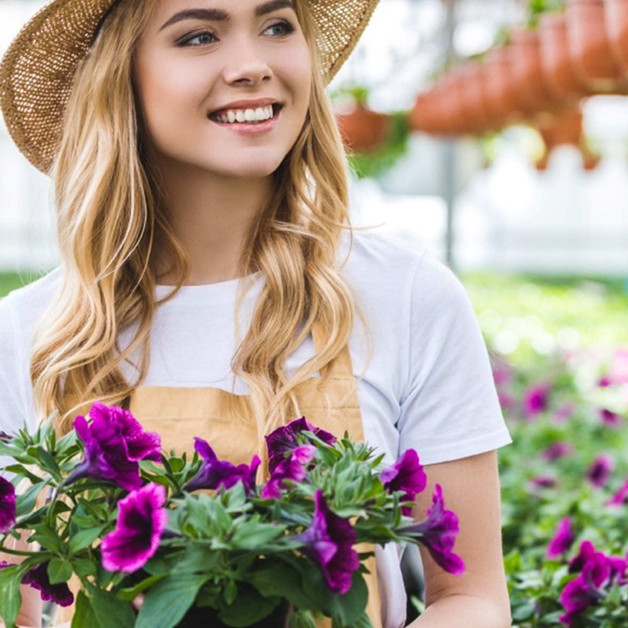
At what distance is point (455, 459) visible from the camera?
1.52 meters

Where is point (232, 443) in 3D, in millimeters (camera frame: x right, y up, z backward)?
(-99, -156, -1519)

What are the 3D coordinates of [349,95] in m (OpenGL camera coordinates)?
(0.23, 1.39, -8.00)

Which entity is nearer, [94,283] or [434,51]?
[94,283]

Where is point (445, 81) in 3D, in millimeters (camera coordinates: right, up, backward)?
(680, 1207, -6516)

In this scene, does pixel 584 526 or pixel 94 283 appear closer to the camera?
pixel 94 283

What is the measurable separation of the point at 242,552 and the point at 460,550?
0.53 meters

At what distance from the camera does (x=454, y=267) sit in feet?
10.3

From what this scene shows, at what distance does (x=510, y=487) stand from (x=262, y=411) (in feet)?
6.33

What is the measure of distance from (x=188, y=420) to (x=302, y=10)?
58 centimetres

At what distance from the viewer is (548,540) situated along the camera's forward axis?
9.14 feet

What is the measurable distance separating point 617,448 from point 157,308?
2654 mm

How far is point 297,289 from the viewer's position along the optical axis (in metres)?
1.67

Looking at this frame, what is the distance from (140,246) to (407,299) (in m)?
0.41

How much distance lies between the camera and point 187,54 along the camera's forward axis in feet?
5.18

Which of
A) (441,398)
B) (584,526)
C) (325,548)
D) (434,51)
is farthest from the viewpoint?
(434,51)

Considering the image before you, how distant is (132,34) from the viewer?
1.66 m

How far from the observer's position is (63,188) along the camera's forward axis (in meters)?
1.82

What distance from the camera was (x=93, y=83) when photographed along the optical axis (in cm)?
174

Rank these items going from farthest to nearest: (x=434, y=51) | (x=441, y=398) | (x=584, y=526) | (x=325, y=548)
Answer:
(x=434, y=51), (x=584, y=526), (x=441, y=398), (x=325, y=548)

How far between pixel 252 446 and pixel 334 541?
1.65 ft

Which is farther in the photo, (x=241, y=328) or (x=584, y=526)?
(x=584, y=526)

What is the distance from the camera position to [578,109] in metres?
6.17
